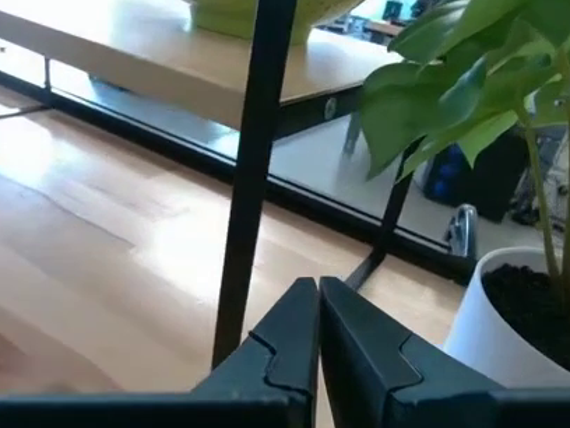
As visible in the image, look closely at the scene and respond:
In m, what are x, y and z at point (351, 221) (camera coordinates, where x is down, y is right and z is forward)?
(0.006, 0.053, 0.363)

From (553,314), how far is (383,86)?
0.118m

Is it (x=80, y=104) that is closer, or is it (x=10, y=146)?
(x=10, y=146)

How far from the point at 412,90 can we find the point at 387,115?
1.1cm

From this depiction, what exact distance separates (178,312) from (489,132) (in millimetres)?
190

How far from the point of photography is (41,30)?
0.545 feet

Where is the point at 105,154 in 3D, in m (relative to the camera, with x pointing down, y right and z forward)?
(-0.056, -0.170, 0.430)

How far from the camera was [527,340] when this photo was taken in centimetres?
17.0

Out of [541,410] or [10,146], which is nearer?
[541,410]

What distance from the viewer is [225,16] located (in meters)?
0.207

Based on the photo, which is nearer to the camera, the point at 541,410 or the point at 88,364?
the point at 541,410

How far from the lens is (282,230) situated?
35.5cm

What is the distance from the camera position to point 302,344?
0.233 ft

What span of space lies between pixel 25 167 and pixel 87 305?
19.4 cm

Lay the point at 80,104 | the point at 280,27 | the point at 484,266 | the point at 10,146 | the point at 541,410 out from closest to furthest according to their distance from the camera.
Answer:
the point at 541,410 < the point at 280,27 < the point at 484,266 < the point at 10,146 < the point at 80,104

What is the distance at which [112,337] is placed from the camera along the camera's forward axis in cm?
23.0

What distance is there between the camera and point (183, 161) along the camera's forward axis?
43.7 centimetres

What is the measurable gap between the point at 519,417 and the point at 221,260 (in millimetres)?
278

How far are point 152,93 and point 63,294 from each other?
0.159m

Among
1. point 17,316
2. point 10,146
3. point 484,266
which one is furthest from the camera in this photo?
point 10,146

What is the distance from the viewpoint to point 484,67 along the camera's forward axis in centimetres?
12.7

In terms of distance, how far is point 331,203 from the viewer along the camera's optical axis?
0.374 metres

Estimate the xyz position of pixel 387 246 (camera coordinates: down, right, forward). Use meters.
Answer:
(0.025, 0.078, 0.346)
